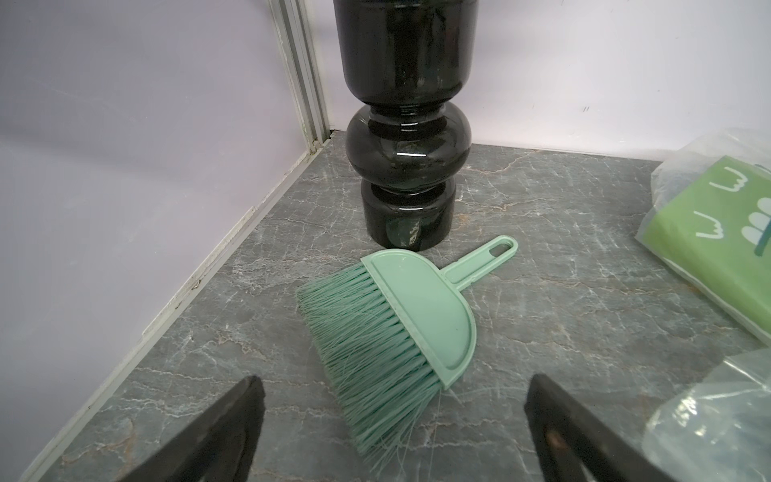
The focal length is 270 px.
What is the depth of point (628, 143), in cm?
37.9
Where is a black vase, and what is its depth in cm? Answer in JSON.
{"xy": [407, 145], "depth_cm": 20.6}
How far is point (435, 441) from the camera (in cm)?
16.3
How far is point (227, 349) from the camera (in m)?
0.210
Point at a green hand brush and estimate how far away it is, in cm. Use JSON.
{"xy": [417, 313], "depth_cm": 21.4}
